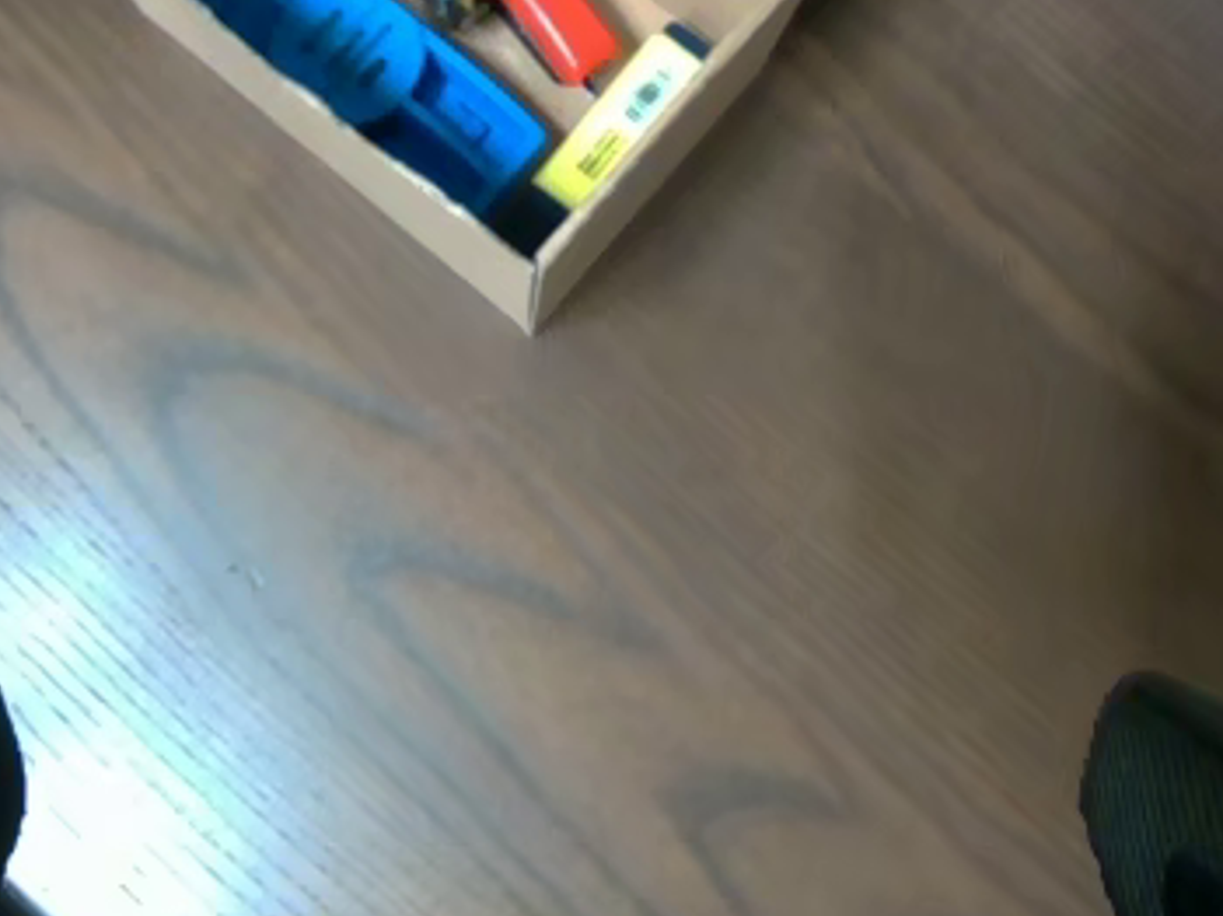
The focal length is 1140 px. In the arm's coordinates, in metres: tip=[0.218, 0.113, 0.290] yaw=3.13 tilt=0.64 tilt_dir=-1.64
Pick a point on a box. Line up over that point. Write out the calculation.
Box: at (487, 5)
Spot straight below the gripper: (507, 630)
Error right in the image: about -0.012 m
Error up in the image: about 0.221 m
Image right, in the arm's axes = (cos(yaw), sin(yaw)) = (cos(3.13), sin(3.13)) = (-1.000, 0.012)
Image up, in the arm's axes = (-sin(yaw), cos(yaw)) = (-0.012, -1.000)
Move = error right * image right + error up * image up = -0.012 * (-1.000, 0.012) + 0.221 * (-0.012, -1.000) = (0.009, -0.221) m
Goal = tip + move = (0.218, 0.113) + (0.009, -0.221) = (0.227, -0.108) m
Length of the move = sqrt(0.009^2 + (-0.221)^2) = 0.221 m
Lined up already (within 0.02 m)? 0.221 >= 0.02, so no
